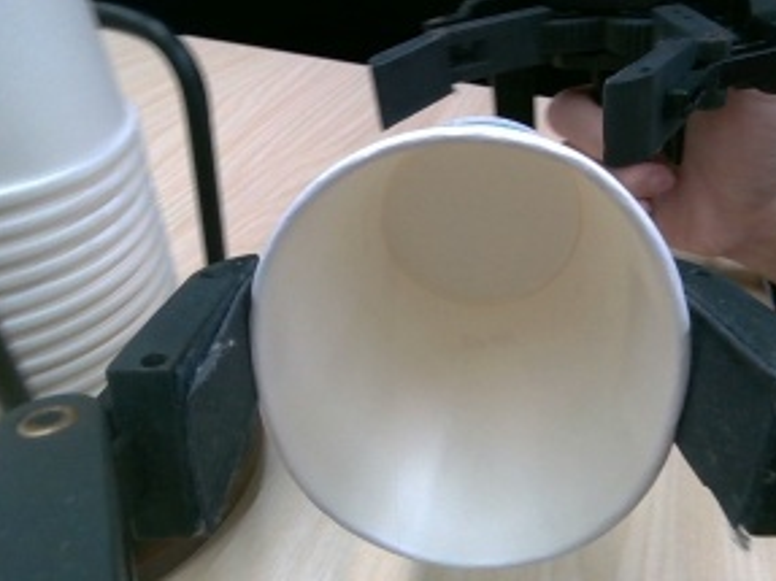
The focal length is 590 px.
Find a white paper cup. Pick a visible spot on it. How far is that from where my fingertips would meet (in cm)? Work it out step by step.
Where the fingertips would meet: pixel (442, 296), depth ≈ 11.4 cm
White paper cup: pixel (469, 309), depth ≈ 14.2 cm
Ahead = object depth − fingertip depth = 14.2 − 11.4 = 2.8 cm
Right of the fingertips ≈ 0.9 cm
Down from the fingertips ≈ 0.5 cm
Distance = √(ahead² + right² + down²) = √(2.8² + 0.9² + 0.5²) = 3.0 cm
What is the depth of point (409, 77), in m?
0.205
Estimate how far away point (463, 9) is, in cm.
23.4
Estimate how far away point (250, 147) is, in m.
0.390
